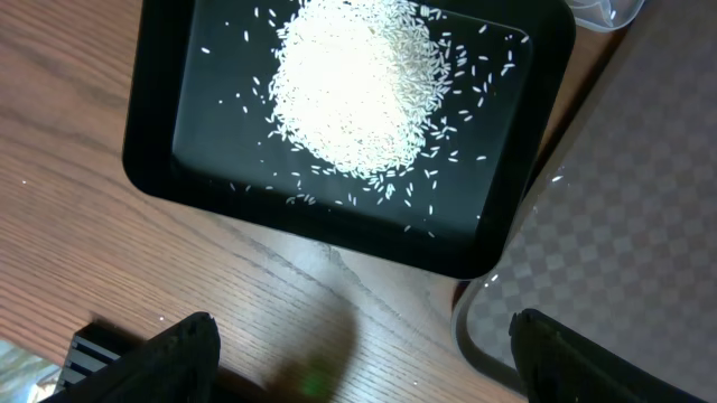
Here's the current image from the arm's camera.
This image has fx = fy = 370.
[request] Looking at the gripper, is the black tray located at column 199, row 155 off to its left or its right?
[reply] left
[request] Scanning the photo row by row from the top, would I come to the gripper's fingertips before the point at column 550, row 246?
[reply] no
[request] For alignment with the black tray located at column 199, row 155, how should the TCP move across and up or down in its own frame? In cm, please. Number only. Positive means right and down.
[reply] [-12.7, 2.1]
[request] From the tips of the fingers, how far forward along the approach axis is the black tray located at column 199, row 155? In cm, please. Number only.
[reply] 20.4
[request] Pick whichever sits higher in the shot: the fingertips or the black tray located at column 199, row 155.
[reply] the black tray located at column 199, row 155
